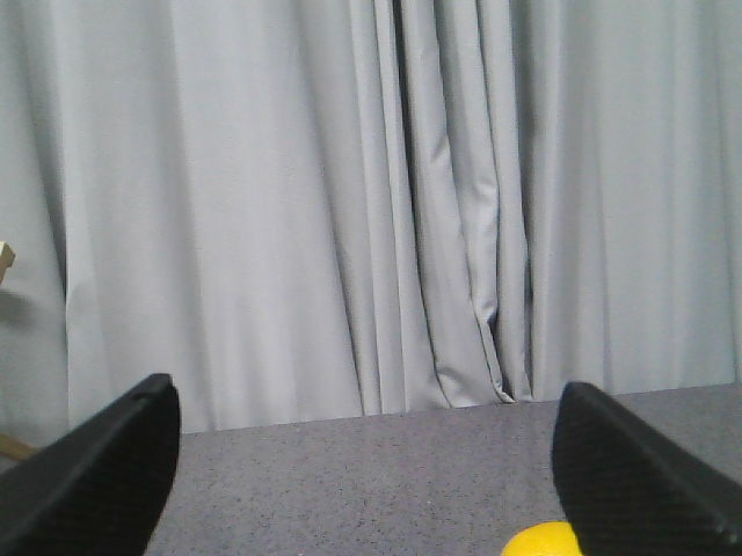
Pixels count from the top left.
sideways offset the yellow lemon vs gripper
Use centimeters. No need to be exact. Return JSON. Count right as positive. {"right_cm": 13}
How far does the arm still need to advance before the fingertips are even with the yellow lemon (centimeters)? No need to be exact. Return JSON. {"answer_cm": 21}
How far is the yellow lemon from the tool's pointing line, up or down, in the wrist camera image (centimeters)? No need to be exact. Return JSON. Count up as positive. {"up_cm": -26}
